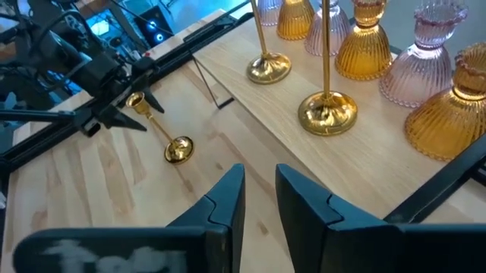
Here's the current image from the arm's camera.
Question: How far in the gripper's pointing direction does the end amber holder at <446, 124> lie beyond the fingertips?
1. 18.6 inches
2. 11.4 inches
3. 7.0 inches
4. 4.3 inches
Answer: 4

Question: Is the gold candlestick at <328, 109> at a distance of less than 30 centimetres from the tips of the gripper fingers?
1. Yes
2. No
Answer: 1

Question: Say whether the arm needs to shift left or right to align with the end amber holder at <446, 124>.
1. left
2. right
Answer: 2

